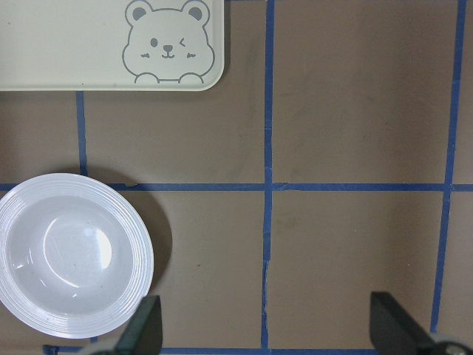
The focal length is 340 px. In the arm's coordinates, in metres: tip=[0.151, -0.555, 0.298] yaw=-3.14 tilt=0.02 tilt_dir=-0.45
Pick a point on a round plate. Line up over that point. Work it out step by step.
Round plate: at (76, 248)
Spot straight below the gripper: (252, 202)
Error right in the image ≈ -0.240 m
Error up in the image ≈ -0.059 m
Image right, in the arm's axes = (cos(yaw), sin(yaw)) = (cos(-3.14), sin(-3.14)) = (-1.000, -0.002)
Image up, in the arm's axes = (-sin(yaw), cos(yaw)) = (0.002, -1.000)
Move = error right × image right + error up × image up = -0.240 × (-1.000, -0.002) + (-0.059) × (0.002, -1.000) = (0.240, 0.059) m
Target = tip + move = (0.151, -0.555) + (0.240, 0.059) = (0.391, -0.496) m
Distance to move = √(0.240² + 0.059²) = 0.247 m
Lined up before moving (within 0.02 m)? 0.247 ≥ 0.02, so no
